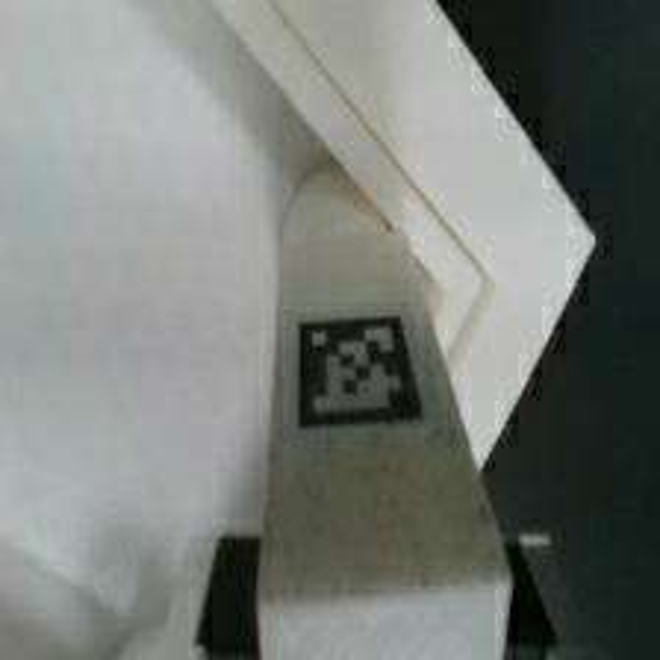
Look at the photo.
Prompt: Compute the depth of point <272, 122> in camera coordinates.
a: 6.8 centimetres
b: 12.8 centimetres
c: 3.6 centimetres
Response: b

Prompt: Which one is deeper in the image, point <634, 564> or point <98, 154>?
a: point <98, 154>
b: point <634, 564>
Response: b

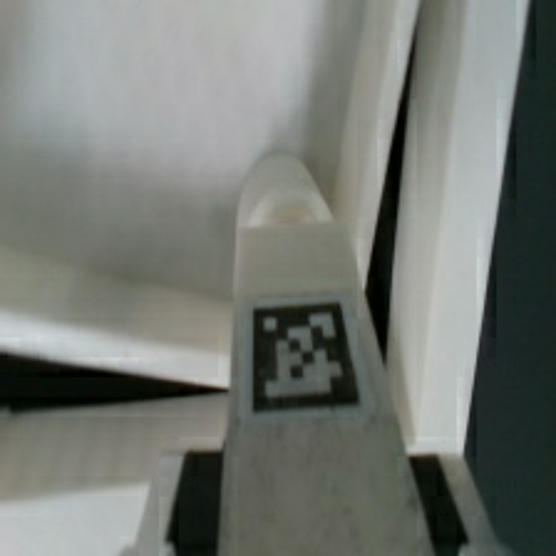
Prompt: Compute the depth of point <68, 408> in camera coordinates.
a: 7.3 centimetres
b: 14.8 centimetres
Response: b

